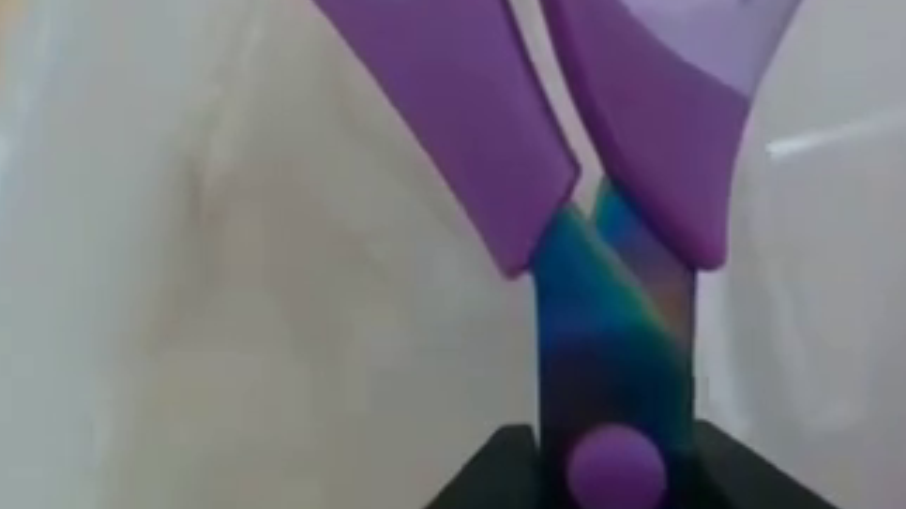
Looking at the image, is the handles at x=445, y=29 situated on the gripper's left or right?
Left, as far as I can tell.

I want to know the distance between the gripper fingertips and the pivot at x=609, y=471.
About 25 millimeters from the pivot at x=609, y=471.

